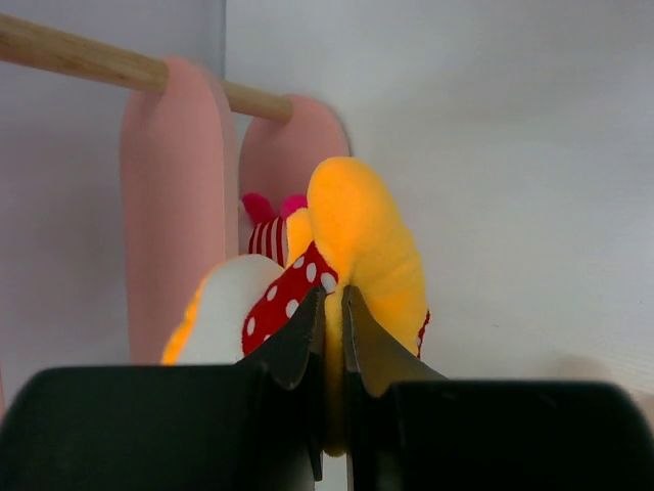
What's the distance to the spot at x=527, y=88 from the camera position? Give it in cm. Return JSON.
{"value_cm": 35.0}

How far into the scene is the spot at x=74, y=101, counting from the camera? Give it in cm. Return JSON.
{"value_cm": 48.1}

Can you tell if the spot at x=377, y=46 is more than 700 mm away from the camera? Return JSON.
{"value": false}

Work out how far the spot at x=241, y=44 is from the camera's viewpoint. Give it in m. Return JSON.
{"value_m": 0.575}

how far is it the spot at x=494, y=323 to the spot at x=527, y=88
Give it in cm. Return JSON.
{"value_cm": 21.9}

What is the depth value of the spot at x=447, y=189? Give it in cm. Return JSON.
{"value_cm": 40.5}

